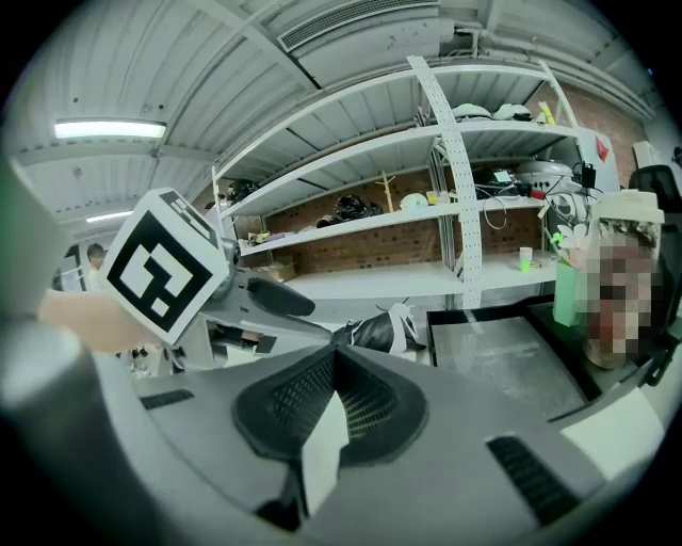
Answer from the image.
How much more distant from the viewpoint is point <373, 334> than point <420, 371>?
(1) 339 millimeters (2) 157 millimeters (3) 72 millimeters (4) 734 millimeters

2

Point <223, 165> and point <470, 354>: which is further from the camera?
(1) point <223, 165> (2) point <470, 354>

1

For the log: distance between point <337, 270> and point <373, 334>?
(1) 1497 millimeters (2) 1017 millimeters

1

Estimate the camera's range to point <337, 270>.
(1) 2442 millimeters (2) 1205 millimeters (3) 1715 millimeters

3

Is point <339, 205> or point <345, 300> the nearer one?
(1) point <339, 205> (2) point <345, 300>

1

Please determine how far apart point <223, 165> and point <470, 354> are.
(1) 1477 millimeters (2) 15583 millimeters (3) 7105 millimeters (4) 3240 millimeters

4

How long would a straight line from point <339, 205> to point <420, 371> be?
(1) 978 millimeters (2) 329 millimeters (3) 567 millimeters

1

